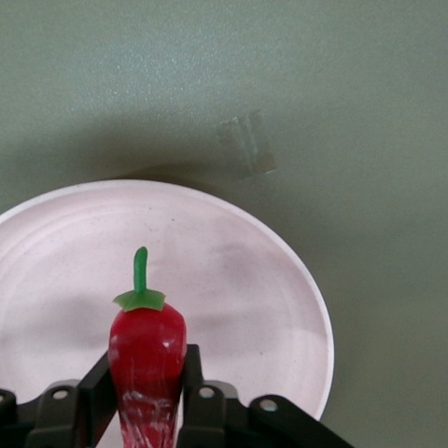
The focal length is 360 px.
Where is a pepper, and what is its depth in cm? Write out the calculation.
Location: (147, 350)
Opposite edges: (108, 347), (187, 347)
Apparent size = 187 - 108 = 79 px
True size ≈ 3.0 cm
Depth = focal length * true size / apparent size = 360 * 3.0 / 79 = 13.7 cm
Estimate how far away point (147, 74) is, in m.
0.161
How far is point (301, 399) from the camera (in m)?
0.189
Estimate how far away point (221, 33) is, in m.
0.157
